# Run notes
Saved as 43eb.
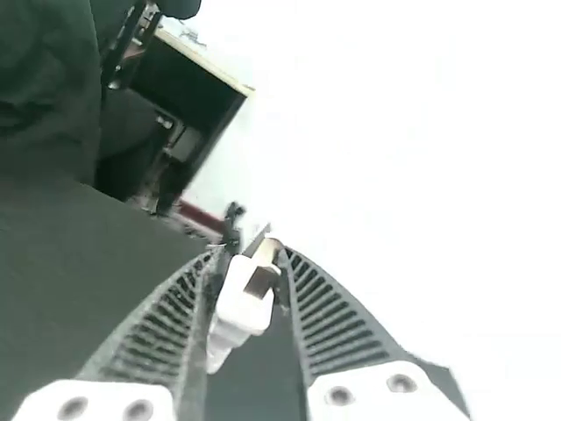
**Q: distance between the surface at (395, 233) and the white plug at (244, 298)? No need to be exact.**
Roughly 1.3 metres

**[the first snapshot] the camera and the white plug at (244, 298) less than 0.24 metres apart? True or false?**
True

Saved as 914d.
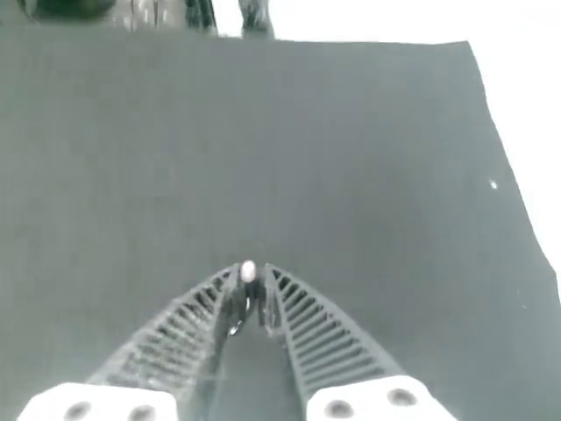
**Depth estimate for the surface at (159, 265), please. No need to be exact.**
Roughly 0.3 metres

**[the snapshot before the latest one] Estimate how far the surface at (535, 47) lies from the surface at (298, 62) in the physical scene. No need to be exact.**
Roughly 0.8 metres

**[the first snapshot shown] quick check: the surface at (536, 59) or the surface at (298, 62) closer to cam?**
The surface at (536, 59)

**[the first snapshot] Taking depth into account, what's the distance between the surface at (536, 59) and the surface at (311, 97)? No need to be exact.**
Roughly 0.8 metres

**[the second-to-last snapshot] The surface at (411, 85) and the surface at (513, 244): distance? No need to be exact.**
Roughly 0.7 metres

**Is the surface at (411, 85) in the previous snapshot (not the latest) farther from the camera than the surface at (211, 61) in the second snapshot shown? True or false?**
True

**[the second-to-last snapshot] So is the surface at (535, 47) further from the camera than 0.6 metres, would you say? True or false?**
True

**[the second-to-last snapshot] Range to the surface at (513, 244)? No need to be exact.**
Roughly 1.0 metres

